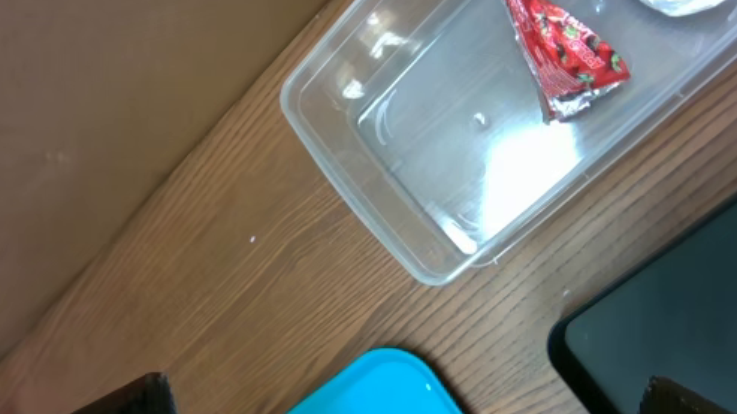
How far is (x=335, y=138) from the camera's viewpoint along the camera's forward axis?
416mm

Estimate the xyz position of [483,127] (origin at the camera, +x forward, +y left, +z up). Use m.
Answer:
(0.403, -0.097, 0.066)

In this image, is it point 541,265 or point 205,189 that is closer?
point 541,265

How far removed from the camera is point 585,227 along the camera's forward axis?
0.369m

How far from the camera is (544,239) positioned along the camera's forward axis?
0.380 meters

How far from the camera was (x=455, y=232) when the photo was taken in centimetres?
40.9

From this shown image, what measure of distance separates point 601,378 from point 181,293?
417 mm

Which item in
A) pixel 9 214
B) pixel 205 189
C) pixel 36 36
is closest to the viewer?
pixel 36 36

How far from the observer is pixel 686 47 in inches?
13.42

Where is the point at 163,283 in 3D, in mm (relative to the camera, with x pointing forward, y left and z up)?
(539, 220, -83)

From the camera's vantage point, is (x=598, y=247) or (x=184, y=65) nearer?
(x=598, y=247)

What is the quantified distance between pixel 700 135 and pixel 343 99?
0.923 ft

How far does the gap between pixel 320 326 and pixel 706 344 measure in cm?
31.7

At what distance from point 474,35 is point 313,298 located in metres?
0.278

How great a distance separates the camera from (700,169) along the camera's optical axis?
0.338m

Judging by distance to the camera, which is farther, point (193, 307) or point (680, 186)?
point (193, 307)

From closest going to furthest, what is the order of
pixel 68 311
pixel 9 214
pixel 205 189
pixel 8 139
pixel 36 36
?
pixel 36 36 < pixel 8 139 < pixel 9 214 < pixel 205 189 < pixel 68 311

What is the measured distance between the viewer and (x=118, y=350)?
1.847 feet

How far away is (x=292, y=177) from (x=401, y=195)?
11.7cm

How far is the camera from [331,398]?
448mm

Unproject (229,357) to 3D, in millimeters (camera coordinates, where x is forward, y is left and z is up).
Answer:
(500, 141, -154)

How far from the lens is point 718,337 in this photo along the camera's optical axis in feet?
1.068

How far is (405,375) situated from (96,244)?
0.376m
